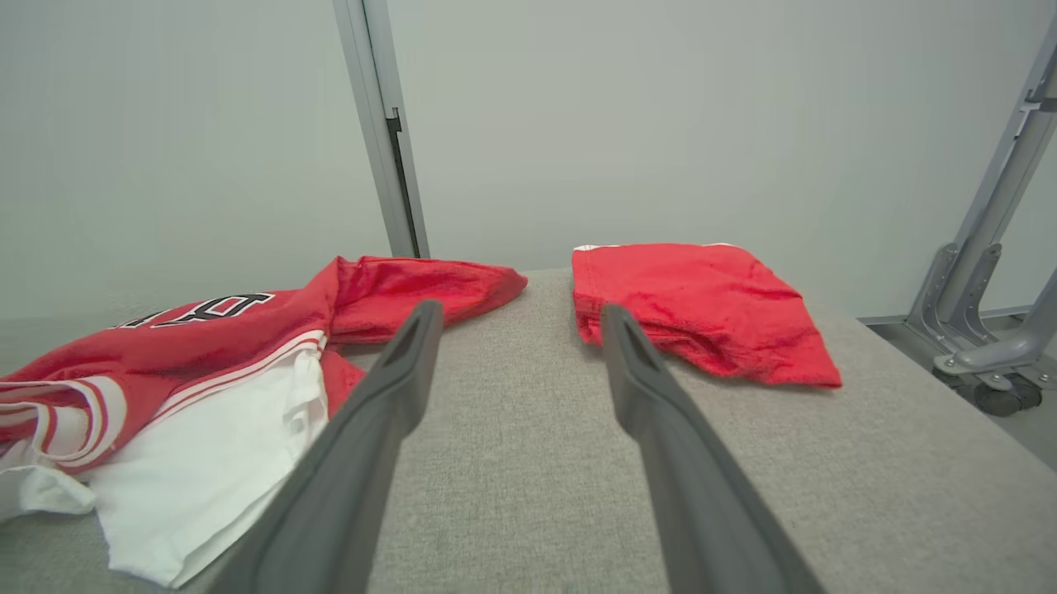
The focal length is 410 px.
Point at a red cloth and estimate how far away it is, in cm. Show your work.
Pixel: (717, 310)
Opposite edges: (574, 287), (813, 325)
Apparent size = sqrt((813 - 574)^2 + (325 - 287)^2) = 242 px
True size ≈ 16.4 cm
Depth = focal length * true size / apparent size = 410 * 16.4 / 242 = 27.8 cm
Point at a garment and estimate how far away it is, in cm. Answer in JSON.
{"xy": [177, 407], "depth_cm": 23.5}
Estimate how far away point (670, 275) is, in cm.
31.4
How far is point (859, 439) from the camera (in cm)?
22.0
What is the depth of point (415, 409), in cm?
8.4
